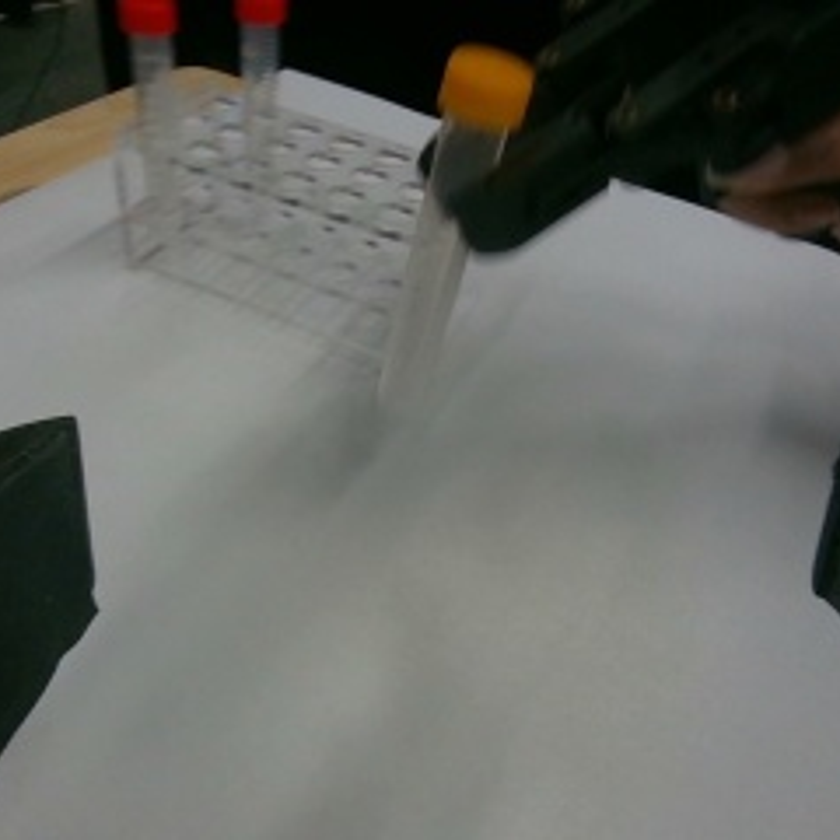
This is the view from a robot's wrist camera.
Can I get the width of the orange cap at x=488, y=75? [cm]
Roughly 2.0 cm.
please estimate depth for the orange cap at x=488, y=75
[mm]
Approximately 177 mm.
